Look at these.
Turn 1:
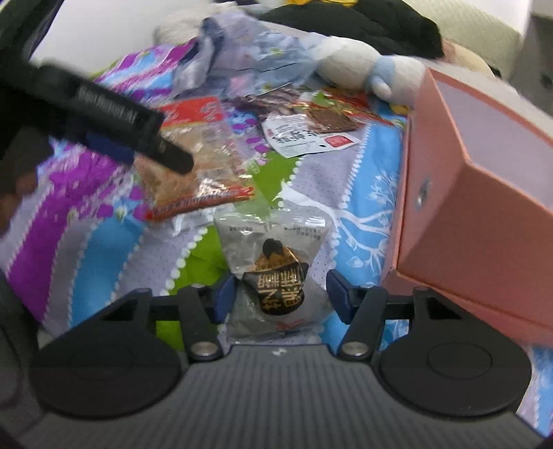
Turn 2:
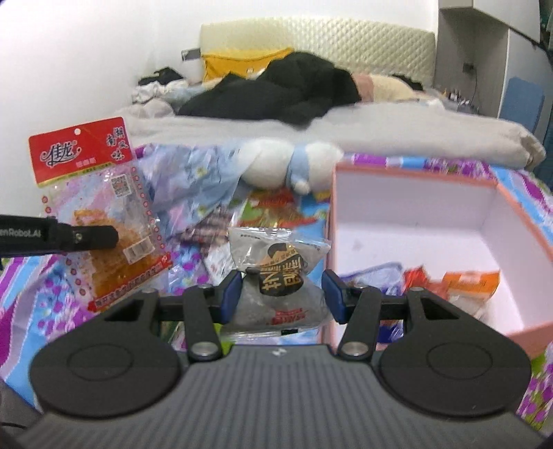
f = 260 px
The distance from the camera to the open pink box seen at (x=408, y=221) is forty-four centimetres.
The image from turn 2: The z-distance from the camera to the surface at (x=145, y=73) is one hundred sixty-four centimetres.
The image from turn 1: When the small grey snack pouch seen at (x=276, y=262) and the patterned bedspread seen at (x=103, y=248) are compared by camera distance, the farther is the patterned bedspread.
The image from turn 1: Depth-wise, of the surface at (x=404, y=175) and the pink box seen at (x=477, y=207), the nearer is the pink box seen at (x=477, y=207).
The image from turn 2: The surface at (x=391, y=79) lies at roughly one hundred six centimetres from the camera.
